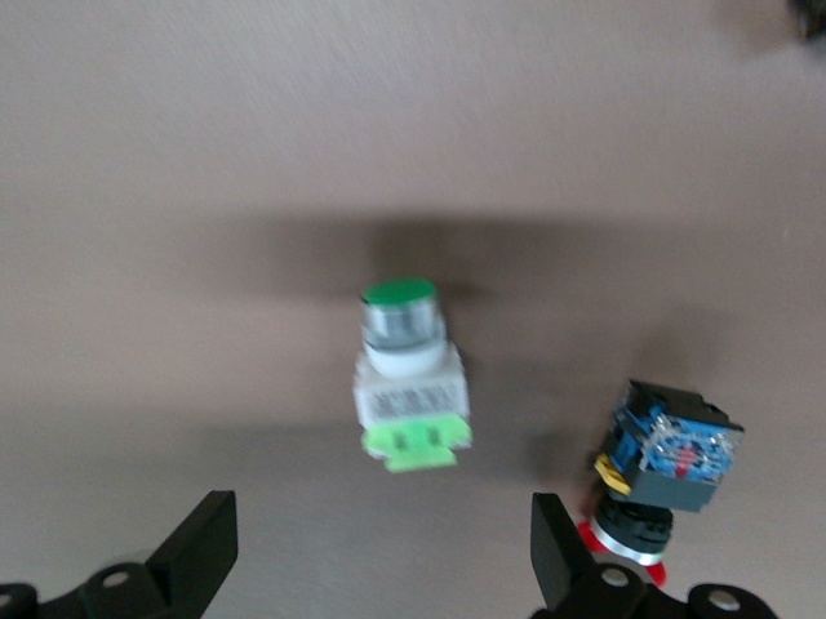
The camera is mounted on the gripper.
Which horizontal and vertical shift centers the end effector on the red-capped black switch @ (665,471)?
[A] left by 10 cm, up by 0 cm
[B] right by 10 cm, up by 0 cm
[B]
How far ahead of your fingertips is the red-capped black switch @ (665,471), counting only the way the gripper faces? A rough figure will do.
2 cm
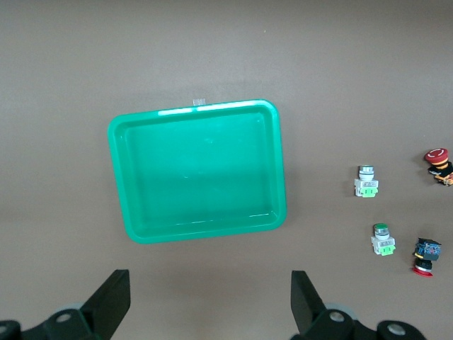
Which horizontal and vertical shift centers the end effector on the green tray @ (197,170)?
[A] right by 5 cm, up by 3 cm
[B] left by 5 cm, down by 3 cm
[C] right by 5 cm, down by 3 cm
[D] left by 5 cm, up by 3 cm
[D]
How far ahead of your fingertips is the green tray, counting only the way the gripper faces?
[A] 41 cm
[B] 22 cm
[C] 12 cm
[A]
